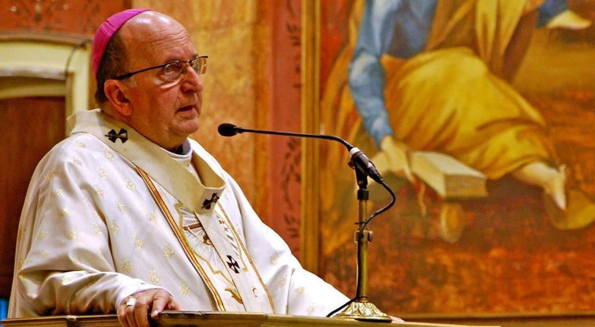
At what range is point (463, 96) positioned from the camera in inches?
476

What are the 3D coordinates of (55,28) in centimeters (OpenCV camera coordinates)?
(-152, -85, 1297)

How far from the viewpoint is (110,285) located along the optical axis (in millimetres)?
5121

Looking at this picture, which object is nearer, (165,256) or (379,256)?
(165,256)

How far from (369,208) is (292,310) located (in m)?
5.48

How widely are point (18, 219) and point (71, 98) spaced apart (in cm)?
87

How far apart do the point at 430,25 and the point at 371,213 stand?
1195 millimetres

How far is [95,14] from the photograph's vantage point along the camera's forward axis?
13.1 meters

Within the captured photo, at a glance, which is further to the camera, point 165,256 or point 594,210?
point 594,210

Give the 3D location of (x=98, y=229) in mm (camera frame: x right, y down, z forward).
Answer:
(-547, 181, 5676)

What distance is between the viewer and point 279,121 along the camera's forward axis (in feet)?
40.1

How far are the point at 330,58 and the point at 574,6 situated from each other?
4.93 feet

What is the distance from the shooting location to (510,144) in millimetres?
11984

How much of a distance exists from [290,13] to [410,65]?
2.60ft

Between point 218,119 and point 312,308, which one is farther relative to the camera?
point 218,119

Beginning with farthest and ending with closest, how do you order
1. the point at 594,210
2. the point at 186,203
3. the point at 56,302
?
the point at 594,210, the point at 186,203, the point at 56,302

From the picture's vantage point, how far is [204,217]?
6.44 m

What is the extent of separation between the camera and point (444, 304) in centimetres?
1173

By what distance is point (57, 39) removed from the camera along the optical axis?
42.1 feet

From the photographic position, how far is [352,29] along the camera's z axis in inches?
487

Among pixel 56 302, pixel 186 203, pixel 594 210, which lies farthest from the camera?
pixel 594 210

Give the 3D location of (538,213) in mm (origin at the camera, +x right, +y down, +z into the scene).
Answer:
(1366, 285, 11711)

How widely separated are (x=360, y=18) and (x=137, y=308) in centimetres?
773
